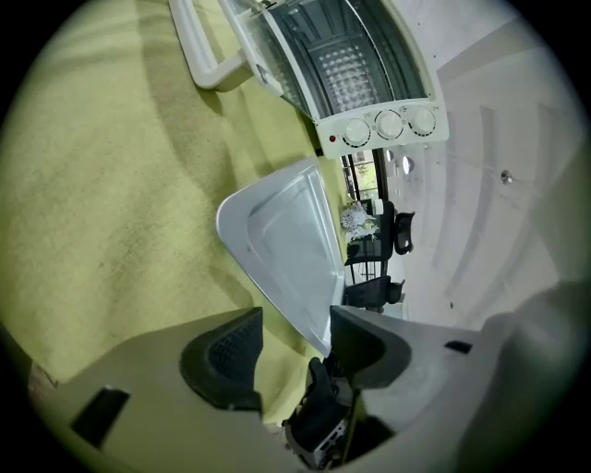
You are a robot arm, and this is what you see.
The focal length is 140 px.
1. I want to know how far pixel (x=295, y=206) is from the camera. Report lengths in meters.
Approximately 0.184 meters
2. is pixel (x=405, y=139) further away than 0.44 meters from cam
No
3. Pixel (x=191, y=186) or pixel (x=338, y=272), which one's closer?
Pixel (x=191, y=186)
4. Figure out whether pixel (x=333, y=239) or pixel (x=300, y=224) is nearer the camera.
Pixel (x=300, y=224)
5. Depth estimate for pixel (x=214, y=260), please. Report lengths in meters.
Approximately 0.083 meters
